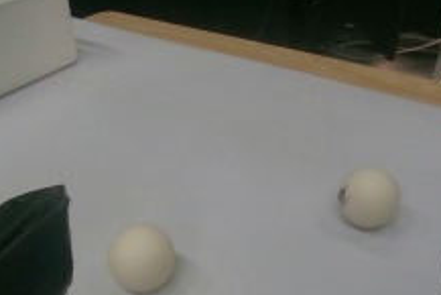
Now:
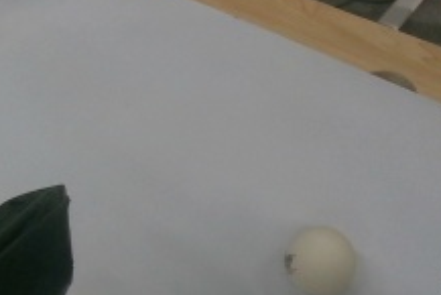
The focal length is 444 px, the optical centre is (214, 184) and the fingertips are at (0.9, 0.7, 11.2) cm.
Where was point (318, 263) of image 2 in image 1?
[367, 195]
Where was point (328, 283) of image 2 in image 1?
[374, 215]
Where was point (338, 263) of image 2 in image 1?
[384, 195]
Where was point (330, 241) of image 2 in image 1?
[377, 177]
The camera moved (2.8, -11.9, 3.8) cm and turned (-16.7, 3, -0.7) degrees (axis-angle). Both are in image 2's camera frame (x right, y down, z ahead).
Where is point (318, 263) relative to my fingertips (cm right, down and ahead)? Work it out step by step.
Same point in image 1: (367, 195)
Lens distortion: small
With the camera's turn undone = (367, 195) rotated by (16.7, -3, 0.7) degrees = (347, 65)
Parallax in y = 65 - 263 = -198 px
Pixels from centre = 65 - 184 = -119 px
Depth = (focal length × move down - pixels from centre × move ahead) / parallax = (444 × (-11.9) - (-119) × 3.8) / (-198) = (-5283.6 - (-452.2)) / (-198) = -4831.4 / (-198) = 24.4 cm
Right of the camera = (x - centre x) × depth / focal length = (318 - 214) × 24.4 / 444 = 5.7 cm
Down from the camera = (y - centre y) × depth / focal length = (263 - 184) × 24.4 / 444 = 4.3 cm
Offset = (right, down, depth) - fingertips = (5.7, 4.3, 24.4) - (0.9, 0.7, 11.2) = (4.8, 3.6, 13.2) cm
If I closed now, would that point be between the fingertips? no
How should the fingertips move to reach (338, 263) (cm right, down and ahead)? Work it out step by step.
Same point in image 1: (384, 195)
Lens distortion: small
With the camera's turn undone = (384, 195) rotated by (16.7, -3, 0.7) degrees = (364, 66)
Parallax in y = 66 - 263 = -197 px
Pixels from centre = 66 - 184 = -118 px
Depth = (focal length × move down - pixels from centre × move ahead) / parallax = (444 × (-11.9) - (-118) × 3.8) / (-197) = (-5283.6 - (-448.4)) / (-197) = -4835.2 / (-197) = 24.5 cm
Right of the camera = (x - centre x) × depth / focal length = (338 - 214) × 24.5 / 444 = 6.8 cm
Down from the camera = (y - centre y) × depth / focal length = (263 - 184) × 24.5 / 444 = 4.4 cm
Offset = (right, down, depth) - fingertips = (6.8, 4.4, 24.5) - (0.9, 0.7, 11.2) = (5.9, 3.7, 13.3) cm
If I closed now, would that point be between the fingertips? no
